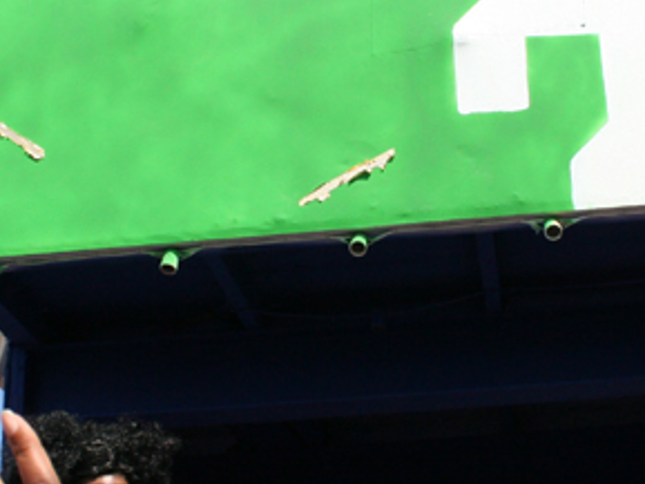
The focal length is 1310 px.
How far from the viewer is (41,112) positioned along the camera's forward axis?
19.0 ft

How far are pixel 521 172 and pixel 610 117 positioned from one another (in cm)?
45

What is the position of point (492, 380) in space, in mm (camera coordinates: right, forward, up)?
(750, 5772, -610)

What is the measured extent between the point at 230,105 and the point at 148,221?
626mm

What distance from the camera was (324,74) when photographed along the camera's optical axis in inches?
222

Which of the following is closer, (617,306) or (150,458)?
(150,458)

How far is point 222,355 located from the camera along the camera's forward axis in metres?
5.98

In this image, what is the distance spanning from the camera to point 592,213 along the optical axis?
518 centimetres

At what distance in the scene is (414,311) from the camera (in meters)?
5.85

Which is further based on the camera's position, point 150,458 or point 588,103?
point 588,103

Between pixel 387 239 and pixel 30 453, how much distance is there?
4.09 metres

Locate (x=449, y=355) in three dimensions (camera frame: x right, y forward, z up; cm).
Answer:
(57, 584, -51)

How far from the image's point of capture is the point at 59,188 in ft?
18.3

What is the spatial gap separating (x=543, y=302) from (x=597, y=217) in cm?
72

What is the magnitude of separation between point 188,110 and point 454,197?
123 centimetres

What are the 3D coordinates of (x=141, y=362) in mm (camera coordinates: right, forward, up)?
(-818, 6022, -546)

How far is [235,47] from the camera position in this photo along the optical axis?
5.76 m

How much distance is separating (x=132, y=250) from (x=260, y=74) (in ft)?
3.11

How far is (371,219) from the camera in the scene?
5.33m

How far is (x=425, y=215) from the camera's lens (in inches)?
208
